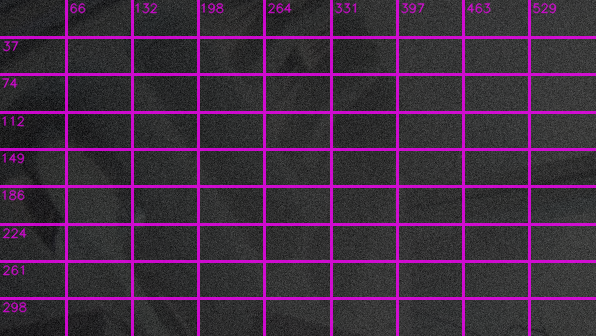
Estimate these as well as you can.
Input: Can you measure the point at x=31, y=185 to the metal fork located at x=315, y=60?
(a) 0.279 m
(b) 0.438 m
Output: (a)
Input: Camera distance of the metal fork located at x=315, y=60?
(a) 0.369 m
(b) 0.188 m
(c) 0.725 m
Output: (a)
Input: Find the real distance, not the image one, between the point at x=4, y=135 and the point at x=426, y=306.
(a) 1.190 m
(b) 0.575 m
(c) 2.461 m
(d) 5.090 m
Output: (a)
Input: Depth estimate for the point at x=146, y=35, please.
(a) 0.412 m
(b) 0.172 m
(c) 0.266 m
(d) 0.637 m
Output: (b)
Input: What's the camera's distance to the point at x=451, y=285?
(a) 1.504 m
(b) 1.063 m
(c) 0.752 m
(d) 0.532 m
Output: (b)
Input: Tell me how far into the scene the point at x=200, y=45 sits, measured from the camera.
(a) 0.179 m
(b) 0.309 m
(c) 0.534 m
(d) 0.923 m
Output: (a)
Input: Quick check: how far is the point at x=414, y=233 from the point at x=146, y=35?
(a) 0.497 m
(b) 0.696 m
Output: (a)
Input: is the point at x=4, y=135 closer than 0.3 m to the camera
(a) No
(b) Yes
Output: (b)
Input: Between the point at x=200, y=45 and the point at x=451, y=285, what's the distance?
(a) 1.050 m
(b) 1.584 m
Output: (a)
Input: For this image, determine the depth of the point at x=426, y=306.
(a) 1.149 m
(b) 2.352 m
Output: (a)
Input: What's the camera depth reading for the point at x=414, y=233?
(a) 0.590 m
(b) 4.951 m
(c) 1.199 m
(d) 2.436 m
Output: (a)
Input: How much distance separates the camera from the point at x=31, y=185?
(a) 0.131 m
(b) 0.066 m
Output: (a)
